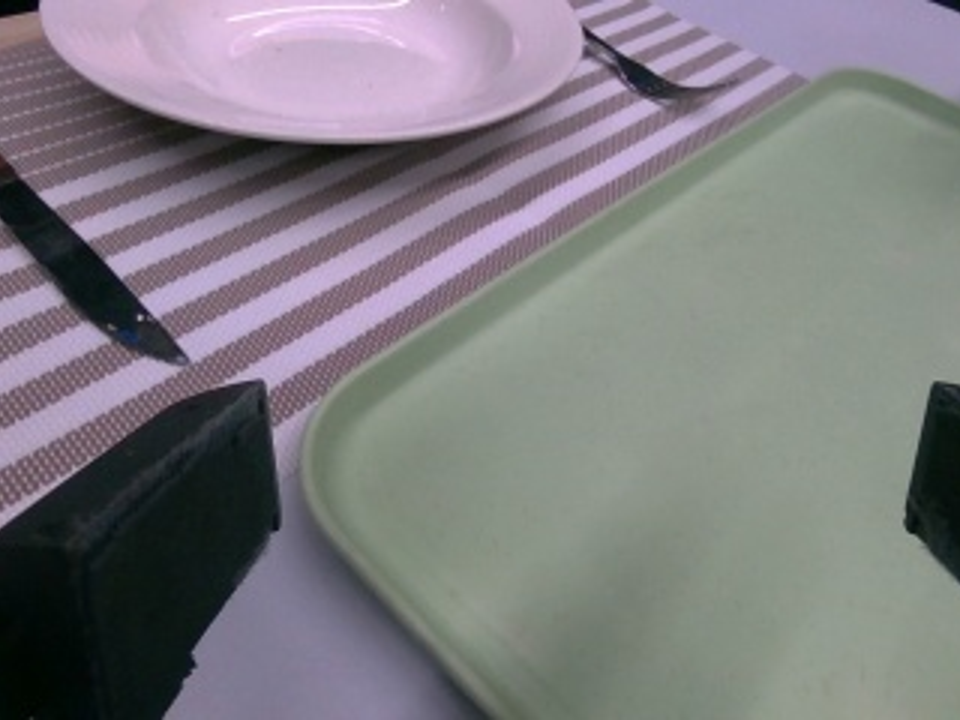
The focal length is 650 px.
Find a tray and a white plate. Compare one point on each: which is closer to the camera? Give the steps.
Tray: pixel (607, 469), depth: about 17.6 cm
White plate: pixel (310, 70), depth: about 28.4 cm
Compare the depths: 17.6 < 28.4
Closer to the camera: tray
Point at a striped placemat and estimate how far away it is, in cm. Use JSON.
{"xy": [292, 250], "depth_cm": 22.0}
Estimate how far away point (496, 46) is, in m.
0.295
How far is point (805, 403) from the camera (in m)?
0.202
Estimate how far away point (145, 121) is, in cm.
25.7
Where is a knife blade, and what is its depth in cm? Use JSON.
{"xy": [73, 262], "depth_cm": 20.1}
